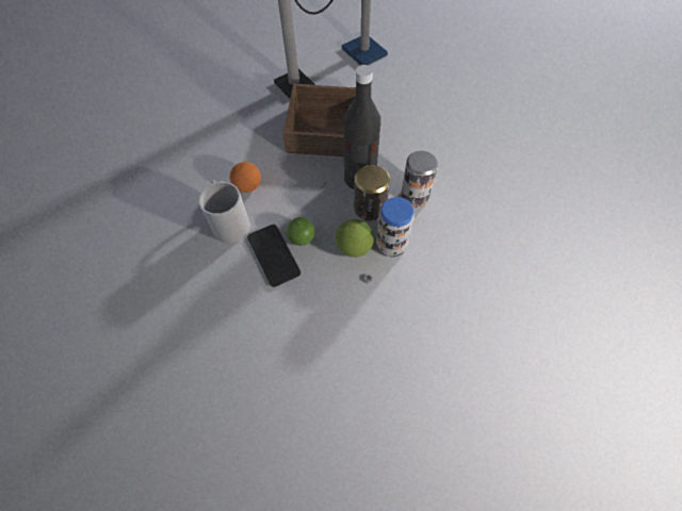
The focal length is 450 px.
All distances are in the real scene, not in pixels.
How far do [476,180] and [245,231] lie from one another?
550 mm

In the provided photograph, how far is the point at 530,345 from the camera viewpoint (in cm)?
85.7

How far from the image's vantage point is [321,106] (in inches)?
46.21

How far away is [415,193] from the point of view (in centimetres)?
96.9

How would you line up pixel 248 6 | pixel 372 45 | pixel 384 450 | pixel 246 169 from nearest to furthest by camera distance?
pixel 384 450 → pixel 246 169 → pixel 372 45 → pixel 248 6

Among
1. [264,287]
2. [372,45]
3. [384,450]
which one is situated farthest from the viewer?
[372,45]

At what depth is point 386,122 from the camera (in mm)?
1148

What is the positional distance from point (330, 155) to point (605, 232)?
2.123 ft

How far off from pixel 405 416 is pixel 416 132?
69.1 cm

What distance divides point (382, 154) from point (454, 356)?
0.517m

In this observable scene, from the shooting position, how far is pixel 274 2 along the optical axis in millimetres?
1409

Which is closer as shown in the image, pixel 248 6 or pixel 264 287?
pixel 264 287

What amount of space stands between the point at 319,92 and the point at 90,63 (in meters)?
0.692

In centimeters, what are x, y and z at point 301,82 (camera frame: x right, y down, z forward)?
(-10.8, -46.8, 120.5)

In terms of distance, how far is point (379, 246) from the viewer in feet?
3.079

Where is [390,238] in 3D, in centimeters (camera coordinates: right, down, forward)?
(9.9, -3.3, 88.8)

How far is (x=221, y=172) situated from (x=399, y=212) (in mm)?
472

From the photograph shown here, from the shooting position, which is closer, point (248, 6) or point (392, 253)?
point (392, 253)

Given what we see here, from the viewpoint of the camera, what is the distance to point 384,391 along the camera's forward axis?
2.685ft

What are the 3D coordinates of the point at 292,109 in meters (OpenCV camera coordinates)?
(-0.120, -0.362, 1.101)

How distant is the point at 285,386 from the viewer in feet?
2.704

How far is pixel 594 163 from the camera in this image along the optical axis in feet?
3.525
